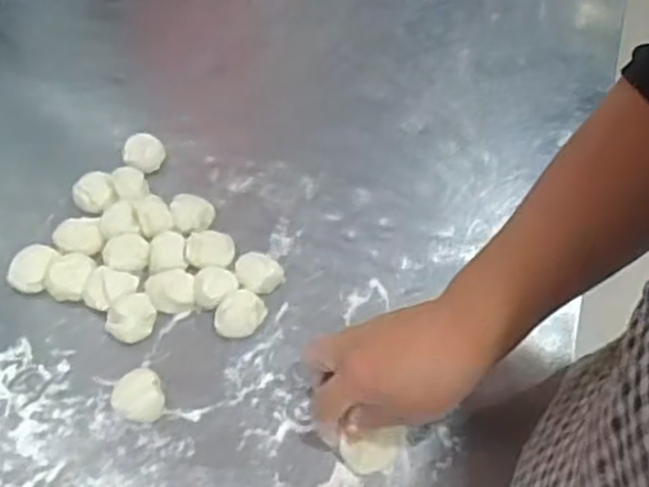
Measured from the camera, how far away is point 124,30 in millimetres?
726

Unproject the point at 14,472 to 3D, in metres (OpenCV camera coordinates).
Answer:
(-0.201, 0.148, 0.541)

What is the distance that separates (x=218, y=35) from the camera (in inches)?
28.37

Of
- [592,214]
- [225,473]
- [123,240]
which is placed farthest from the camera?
[123,240]

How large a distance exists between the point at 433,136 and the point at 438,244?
106mm

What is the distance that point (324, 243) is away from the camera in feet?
2.047

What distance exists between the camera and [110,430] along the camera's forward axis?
1.812 ft

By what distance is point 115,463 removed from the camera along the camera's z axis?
0.541 m

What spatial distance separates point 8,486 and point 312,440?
0.649 feet

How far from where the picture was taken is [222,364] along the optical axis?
0.576 metres

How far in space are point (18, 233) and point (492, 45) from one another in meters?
0.570

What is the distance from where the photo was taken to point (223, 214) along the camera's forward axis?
641 millimetres

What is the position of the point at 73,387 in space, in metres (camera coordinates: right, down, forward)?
(-0.174, 0.100, 0.569)

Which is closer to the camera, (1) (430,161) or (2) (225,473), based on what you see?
(2) (225,473)

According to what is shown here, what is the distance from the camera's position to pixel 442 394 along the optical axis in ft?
1.572

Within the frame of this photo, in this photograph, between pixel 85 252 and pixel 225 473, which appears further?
pixel 85 252

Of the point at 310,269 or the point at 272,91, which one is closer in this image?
the point at 310,269

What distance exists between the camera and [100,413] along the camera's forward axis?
1.830 feet

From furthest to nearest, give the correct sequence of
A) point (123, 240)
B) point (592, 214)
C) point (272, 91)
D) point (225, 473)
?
point (272, 91)
point (123, 240)
point (225, 473)
point (592, 214)

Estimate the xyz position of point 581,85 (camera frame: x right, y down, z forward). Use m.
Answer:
(0.239, -0.148, 0.701)

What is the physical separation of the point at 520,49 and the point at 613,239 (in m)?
0.346

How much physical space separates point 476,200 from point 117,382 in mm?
308

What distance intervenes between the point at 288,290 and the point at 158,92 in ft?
0.708
